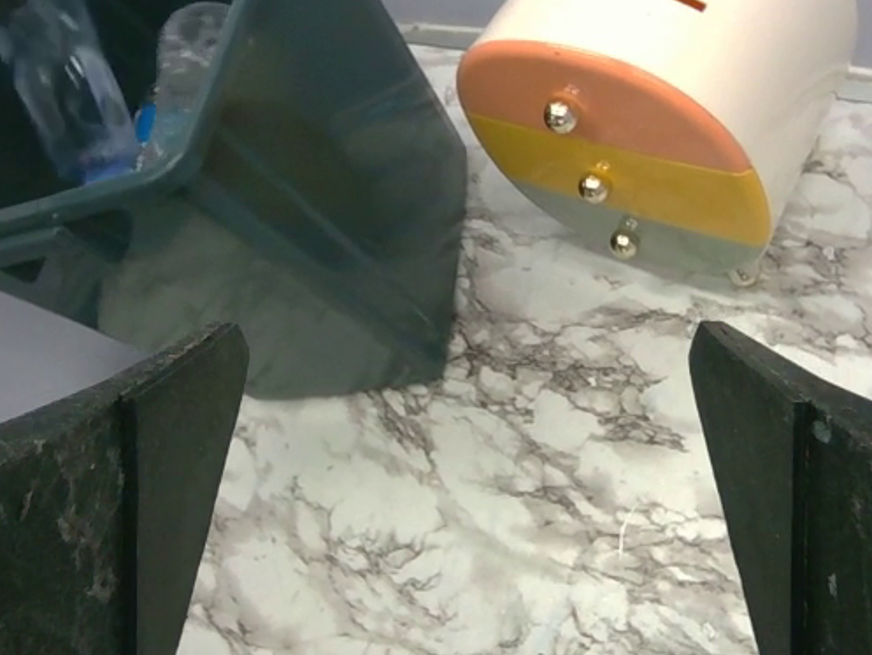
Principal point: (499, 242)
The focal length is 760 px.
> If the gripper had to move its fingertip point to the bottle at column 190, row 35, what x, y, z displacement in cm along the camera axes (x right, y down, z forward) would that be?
(-17.8, -14.2, 30.6)
